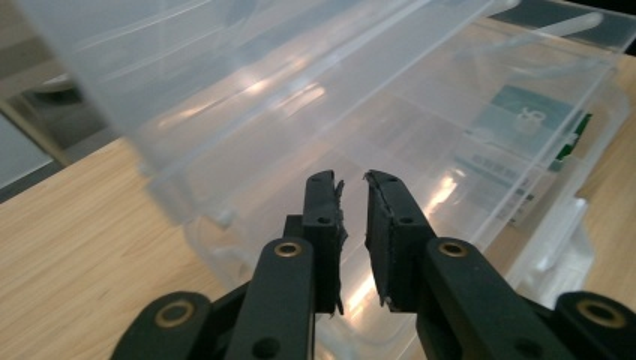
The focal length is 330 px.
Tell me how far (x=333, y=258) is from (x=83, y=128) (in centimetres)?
176.7

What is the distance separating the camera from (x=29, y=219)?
36.8 centimetres

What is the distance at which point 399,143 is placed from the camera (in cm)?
38.0

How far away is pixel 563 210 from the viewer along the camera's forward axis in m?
0.20

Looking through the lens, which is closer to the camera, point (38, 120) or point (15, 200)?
point (15, 200)

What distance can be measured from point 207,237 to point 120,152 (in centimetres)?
20.0

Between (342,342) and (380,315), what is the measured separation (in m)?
0.04

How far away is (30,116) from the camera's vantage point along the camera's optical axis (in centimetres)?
130.3

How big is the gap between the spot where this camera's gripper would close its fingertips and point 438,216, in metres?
0.23

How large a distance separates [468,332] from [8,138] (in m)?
1.53

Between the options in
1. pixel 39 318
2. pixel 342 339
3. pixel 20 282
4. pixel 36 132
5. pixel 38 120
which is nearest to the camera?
pixel 342 339

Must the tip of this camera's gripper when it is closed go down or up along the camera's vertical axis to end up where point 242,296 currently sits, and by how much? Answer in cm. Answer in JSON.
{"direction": "down", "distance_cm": 1.7}

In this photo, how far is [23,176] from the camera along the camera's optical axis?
3.919ft

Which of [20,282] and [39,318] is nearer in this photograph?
[39,318]

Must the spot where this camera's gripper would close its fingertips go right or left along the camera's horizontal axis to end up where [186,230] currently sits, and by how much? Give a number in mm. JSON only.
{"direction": "left", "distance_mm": 147}

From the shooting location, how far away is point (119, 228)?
0.35 meters

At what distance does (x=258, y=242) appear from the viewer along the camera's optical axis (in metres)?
0.32

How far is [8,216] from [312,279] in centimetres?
47.4

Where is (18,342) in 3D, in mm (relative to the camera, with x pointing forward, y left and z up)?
(282, 260, -142)

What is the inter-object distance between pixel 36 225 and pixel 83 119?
1426 mm

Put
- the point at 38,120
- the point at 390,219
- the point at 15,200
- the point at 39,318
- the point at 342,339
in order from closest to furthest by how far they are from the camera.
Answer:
the point at 390,219 → the point at 342,339 → the point at 39,318 → the point at 15,200 → the point at 38,120

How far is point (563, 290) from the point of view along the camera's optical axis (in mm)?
214

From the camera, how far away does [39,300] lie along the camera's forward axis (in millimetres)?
304

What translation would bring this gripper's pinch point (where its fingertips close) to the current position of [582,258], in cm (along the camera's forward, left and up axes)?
(10.4, -16.9, -4.6)

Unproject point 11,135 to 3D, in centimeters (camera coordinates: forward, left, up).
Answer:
(110.9, 105.4, 15.0)

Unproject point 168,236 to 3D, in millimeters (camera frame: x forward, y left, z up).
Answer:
(337, 155, -59)
